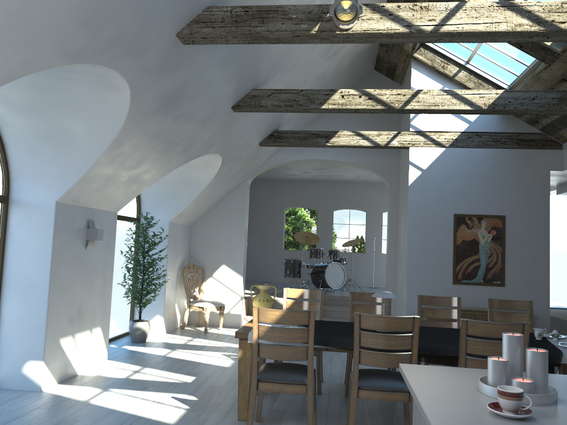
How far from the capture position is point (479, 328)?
343cm

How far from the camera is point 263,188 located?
14.3 m

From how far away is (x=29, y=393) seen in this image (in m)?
4.57

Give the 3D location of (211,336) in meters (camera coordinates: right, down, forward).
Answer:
(-1.16, 2.00, 7.92)

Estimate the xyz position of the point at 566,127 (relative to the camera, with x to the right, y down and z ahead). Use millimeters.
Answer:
(3897, -1169, 6756)

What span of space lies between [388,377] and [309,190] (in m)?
10.6

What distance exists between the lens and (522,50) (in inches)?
226

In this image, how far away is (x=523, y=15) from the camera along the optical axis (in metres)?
3.58

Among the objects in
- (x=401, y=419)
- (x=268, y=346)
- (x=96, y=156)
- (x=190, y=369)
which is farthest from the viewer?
(x=190, y=369)

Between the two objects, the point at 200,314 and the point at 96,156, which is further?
the point at 200,314

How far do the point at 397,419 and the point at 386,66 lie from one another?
6.08 m

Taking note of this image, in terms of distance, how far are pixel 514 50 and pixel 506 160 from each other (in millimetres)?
1677

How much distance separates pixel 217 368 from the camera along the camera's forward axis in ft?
19.1

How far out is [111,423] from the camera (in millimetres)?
3919

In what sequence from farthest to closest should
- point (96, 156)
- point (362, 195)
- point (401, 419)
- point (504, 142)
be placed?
1. point (362, 195)
2. point (504, 142)
3. point (96, 156)
4. point (401, 419)

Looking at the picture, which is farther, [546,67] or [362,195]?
[362,195]

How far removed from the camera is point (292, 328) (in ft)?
11.8

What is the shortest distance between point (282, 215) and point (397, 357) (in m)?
10.7

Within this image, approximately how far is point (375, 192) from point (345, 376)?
905 centimetres

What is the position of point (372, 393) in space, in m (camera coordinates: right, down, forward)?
(0.65, 1.32, 3.58)

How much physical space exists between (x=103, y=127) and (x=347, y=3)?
245cm

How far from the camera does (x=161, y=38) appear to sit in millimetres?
3804

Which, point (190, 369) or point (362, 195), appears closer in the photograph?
point (190, 369)
